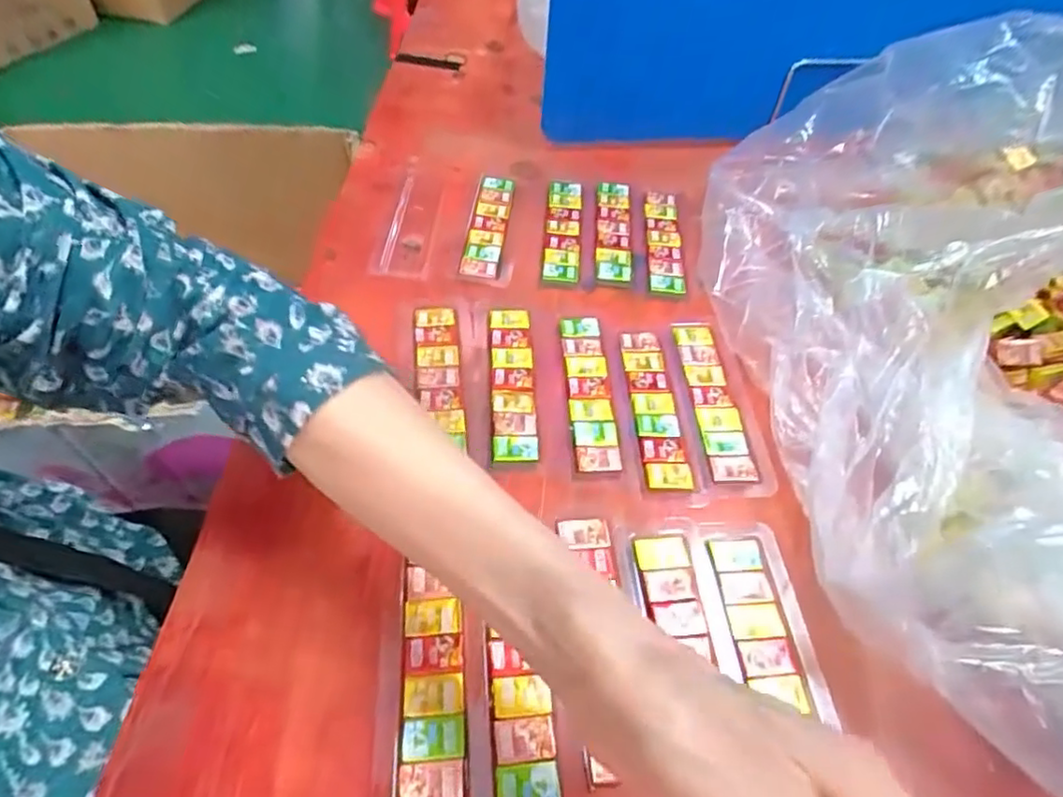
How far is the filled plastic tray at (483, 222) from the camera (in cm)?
47.7
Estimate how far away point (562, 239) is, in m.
0.475
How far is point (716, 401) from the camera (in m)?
0.384
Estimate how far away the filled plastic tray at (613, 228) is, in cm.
48.3
